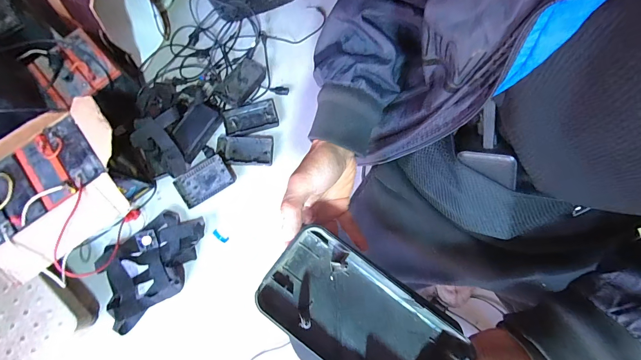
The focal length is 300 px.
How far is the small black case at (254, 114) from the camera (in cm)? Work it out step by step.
Endpoints: (224, 125), (276, 111)
Physical size ≈ 16.9 cm
Size in pixels = √((276 − 224)² + (125 − 111)²) = 54 px
Distance from the camera = focal length × physical size / size in pixels = 300 × 16.9 / 54 = 93.9 cm
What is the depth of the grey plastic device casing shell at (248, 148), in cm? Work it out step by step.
Endpoints: (216, 150), (273, 151)
Physical size ≈ 17.2 cm
Size in pixels = √((273 − 216)² + (151 − 150)²) = 57 px
Distance from the camera = focal length × physical size / size in pixels = 300 × 17.2 / 57 = 90.5 cm
